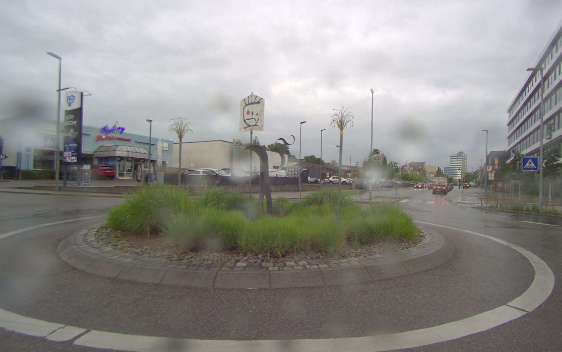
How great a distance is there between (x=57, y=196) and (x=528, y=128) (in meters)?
84.2

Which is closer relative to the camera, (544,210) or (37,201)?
(37,201)

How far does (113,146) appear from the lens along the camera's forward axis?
34869 mm

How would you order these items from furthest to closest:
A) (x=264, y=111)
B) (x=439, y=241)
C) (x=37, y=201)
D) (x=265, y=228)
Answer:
1. (x=37, y=201)
2. (x=264, y=111)
3. (x=439, y=241)
4. (x=265, y=228)

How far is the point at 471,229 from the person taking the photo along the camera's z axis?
30.6ft

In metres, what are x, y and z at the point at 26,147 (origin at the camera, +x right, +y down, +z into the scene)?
(-25.59, -2.71, 30.85)

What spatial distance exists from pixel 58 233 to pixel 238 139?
45567mm

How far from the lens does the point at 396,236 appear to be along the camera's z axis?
6335 mm

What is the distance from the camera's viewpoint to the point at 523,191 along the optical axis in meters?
53.3

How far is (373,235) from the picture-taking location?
6235 millimetres

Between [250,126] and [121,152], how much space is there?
30.2m

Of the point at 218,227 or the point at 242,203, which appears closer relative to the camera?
the point at 218,227

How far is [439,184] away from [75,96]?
4416 centimetres

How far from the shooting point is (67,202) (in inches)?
556

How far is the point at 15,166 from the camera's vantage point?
96.4ft

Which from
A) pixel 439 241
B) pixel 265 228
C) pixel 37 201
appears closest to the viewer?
pixel 265 228

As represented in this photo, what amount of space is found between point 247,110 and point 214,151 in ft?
136

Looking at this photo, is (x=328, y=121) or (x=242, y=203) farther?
(x=242, y=203)

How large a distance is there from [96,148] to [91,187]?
1944 cm

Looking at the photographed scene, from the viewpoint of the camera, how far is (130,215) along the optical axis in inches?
272

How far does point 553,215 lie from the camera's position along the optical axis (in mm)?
15531

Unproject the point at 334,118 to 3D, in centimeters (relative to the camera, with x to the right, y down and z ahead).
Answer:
(127, -129, 713)

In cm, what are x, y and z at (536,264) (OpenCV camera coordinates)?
(1477, 494, 1717)
